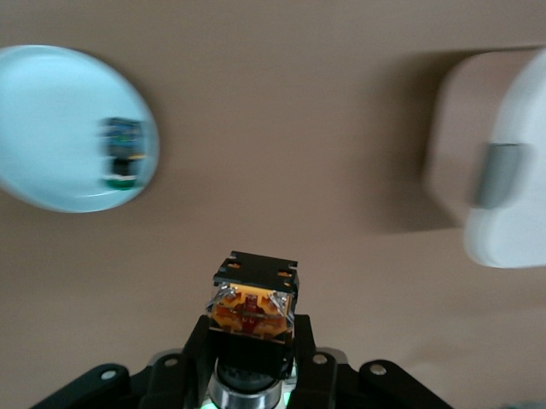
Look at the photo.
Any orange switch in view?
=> yes
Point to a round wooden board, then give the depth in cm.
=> I don't see a round wooden board.
